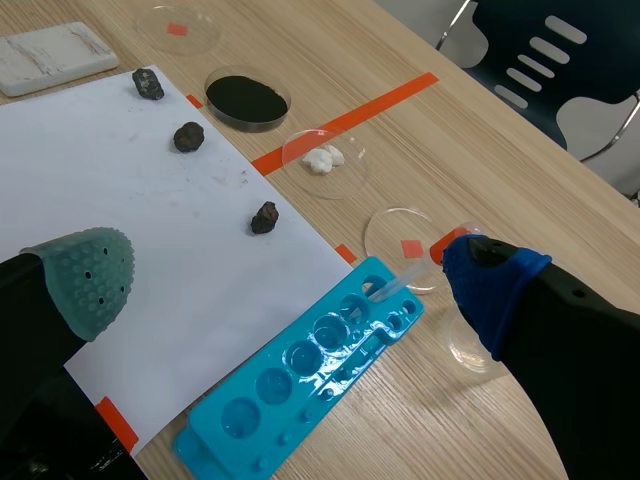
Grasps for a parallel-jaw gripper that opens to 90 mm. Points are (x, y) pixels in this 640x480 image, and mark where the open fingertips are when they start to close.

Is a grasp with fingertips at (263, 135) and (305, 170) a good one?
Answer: No

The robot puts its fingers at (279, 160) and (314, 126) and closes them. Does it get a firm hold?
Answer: No

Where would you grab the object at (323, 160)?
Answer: [[300, 139], [347, 185]]

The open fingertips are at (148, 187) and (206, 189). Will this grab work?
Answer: No

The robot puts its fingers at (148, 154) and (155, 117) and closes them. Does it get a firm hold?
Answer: No

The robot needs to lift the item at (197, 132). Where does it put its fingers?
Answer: [[161, 140], [214, 143]]

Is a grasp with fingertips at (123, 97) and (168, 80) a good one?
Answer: Yes

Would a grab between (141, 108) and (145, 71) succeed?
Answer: Yes

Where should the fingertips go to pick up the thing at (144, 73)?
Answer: [[128, 106], [163, 73]]

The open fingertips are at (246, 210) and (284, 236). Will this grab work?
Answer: Yes

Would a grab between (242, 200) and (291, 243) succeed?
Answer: Yes

